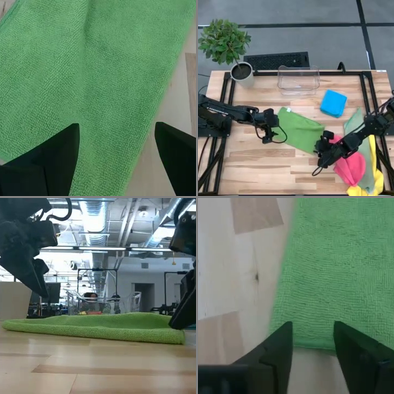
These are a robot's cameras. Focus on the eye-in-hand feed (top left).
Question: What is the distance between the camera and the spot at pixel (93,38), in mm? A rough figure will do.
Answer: roughly 195 millimetres

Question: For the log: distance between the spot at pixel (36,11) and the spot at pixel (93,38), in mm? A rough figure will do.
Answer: roughly 72 millimetres

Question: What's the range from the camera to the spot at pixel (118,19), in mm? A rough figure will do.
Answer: roughly 203 millimetres

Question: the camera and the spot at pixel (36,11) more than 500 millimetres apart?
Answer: no

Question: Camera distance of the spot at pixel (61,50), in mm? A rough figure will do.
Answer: roughly 188 millimetres

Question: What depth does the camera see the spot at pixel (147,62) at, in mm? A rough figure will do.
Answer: roughly 193 millimetres

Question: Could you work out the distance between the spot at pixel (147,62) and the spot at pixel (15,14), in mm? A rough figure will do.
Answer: roughly 155 millimetres

